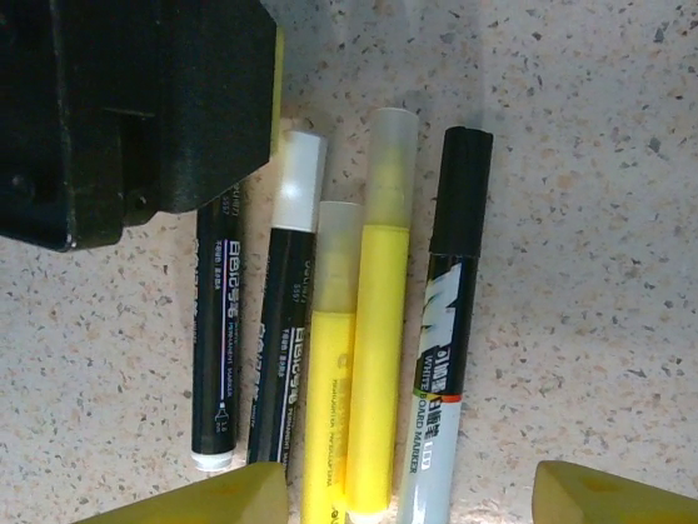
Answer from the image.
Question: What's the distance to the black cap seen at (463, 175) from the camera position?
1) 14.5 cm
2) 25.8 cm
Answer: 1)

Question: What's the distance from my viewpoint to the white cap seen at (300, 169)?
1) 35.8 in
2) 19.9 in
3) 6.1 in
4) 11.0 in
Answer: 3)

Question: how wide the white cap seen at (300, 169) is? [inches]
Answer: 0.5 in.

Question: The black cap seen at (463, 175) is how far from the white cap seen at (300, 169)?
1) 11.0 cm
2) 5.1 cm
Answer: 2)

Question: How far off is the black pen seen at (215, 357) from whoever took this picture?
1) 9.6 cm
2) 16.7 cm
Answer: 2)

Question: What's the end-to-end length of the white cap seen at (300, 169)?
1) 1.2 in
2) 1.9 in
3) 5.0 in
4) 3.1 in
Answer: 1)

